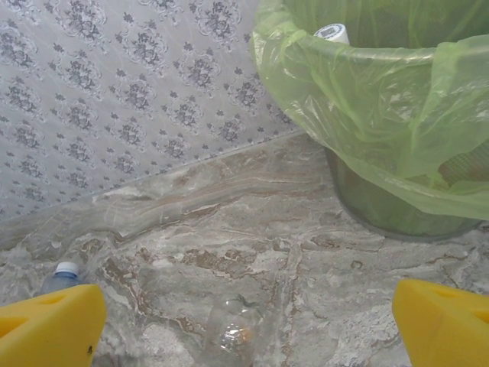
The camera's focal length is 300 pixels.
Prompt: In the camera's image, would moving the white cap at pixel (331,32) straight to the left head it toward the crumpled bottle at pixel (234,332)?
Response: Yes.

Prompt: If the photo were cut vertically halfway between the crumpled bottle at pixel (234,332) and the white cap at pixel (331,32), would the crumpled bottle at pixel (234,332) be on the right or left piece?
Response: Left.

